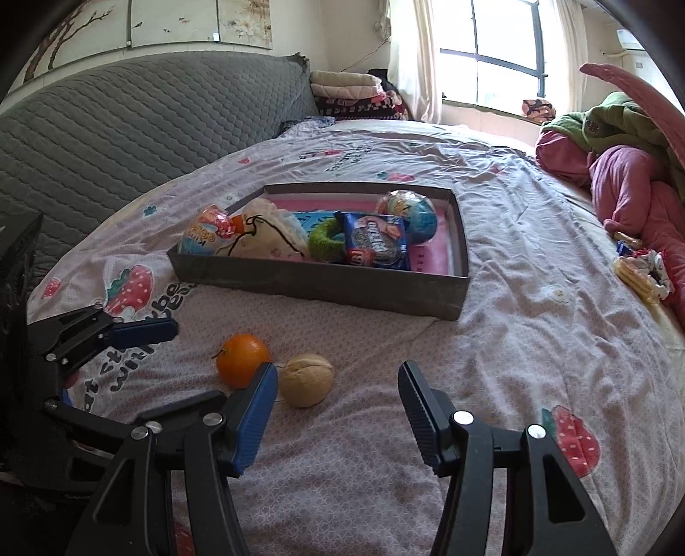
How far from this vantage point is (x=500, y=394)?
0.132 metres

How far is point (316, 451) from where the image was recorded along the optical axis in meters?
0.126

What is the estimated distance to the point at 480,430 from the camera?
0.066 m

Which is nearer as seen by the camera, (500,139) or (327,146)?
(327,146)

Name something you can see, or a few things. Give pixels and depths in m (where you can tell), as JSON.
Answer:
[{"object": "walnut", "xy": [306, 381], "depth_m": 0.141}, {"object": "grey box", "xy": [321, 282], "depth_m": 0.201}, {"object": "grey quilted headboard", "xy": [129, 128]}]

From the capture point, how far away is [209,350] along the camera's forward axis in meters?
0.187

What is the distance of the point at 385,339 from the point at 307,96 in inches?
76.13

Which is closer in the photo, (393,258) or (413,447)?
(413,447)

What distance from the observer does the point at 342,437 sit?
13.2 cm

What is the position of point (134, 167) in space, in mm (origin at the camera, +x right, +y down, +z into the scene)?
(-641, -414, 551)

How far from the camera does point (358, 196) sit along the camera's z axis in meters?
0.372

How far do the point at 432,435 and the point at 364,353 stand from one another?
0.102m

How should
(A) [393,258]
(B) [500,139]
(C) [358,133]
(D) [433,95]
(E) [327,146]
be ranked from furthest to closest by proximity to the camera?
(D) [433,95] → (B) [500,139] → (C) [358,133] → (E) [327,146] → (A) [393,258]

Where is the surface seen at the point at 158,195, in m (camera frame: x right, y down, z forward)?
(-0.495, -0.284, 0.549)

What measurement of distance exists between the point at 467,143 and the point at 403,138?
22.4cm

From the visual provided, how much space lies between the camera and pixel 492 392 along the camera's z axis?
133 mm

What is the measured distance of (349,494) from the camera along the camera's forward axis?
0.106 metres

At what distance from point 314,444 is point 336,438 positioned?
1.3 cm
